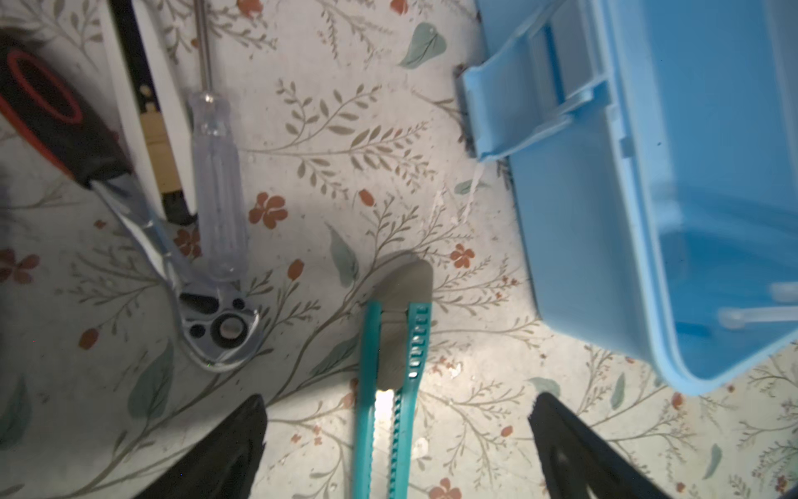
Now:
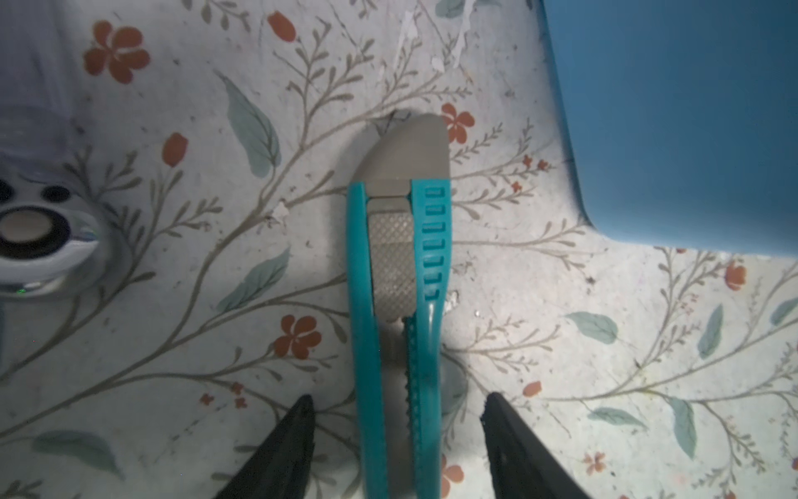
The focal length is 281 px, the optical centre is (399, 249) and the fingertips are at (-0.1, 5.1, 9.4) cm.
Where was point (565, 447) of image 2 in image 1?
[528, 474]
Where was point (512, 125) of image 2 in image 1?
[496, 257]
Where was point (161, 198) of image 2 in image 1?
[283, 300]
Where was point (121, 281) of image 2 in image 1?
[252, 354]
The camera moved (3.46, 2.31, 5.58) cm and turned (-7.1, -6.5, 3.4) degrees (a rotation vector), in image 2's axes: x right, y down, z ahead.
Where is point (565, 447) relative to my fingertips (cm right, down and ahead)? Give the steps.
Match in image 1: (528, 474)
Lens distortion: small, but non-square pixels can throw off triangulation
Depth ~ 11.7 cm
Right of the camera ~ 6.9 cm
Down from the camera ~ 7.7 cm
Offset = (right, down, depth) - fingertips = (6.9, 7.7, 11.7) - (-0.1, 5.1, 9.4) = (7.0, 2.6, 2.3) cm
If I closed now, would that point be between the fingertips? no
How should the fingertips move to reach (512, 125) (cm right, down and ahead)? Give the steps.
Match in image 1: (496, 257)
Lens distortion: small, but non-square pixels can throw off triangulation
Depth ~ 10.4 cm
Right of the camera ~ 4.2 cm
Down from the camera ~ -4.3 cm
Offset = (right, down, depth) - fingertips = (4.2, -4.3, 10.4) - (-0.1, 5.1, 9.4) = (4.3, -9.4, 1.0) cm
If I closed now, would that point be between the fingertips? no
